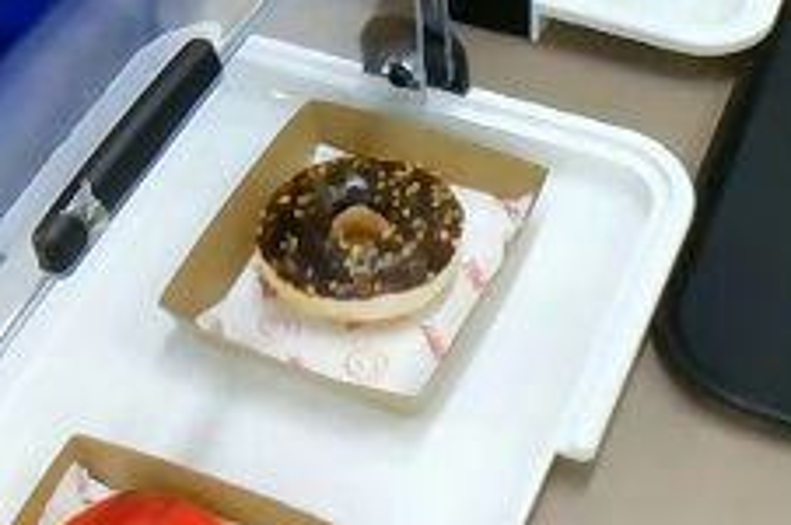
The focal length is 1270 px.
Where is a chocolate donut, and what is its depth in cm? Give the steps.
Pixel: (365, 229)
Opposite edges: (260, 239), (460, 239)
Span in the image = 460 − 260 = 200 px
Actual span ≈ 9.0 cm
Depth = focal length × actual span / span in the image = 1270 × 9.0 / 200 = 57.1 cm
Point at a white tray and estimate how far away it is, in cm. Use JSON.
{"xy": [435, 488], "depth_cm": 51.9}
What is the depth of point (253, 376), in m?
0.55
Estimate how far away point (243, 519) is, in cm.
48.6
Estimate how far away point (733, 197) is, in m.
0.62
